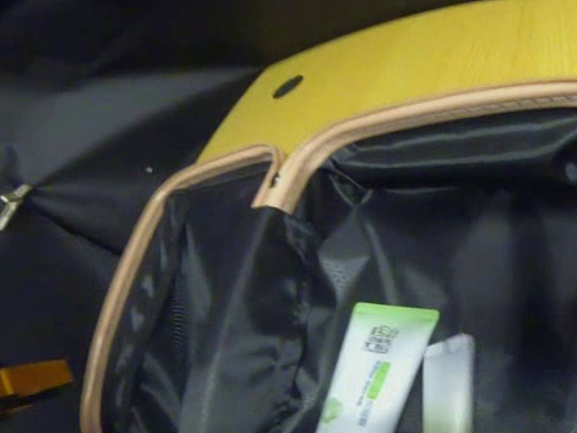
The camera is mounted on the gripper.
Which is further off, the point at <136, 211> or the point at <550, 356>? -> The farther one is the point at <136, 211>.
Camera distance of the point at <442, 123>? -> I'd estimate 203 mm.
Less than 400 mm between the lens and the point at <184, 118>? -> No.
